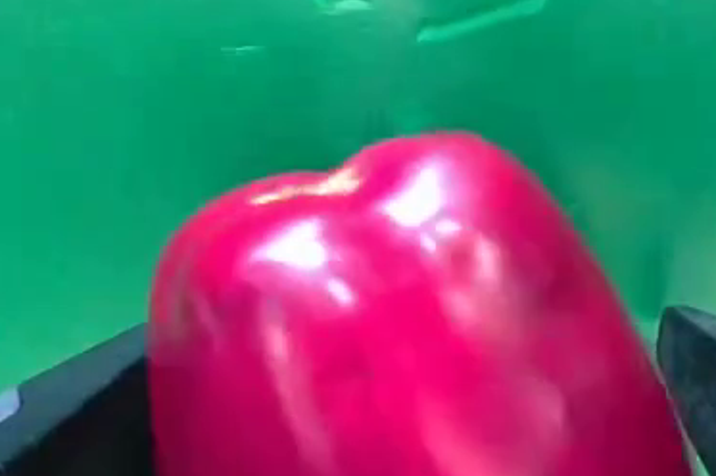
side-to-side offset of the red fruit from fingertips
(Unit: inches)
left by 0.3

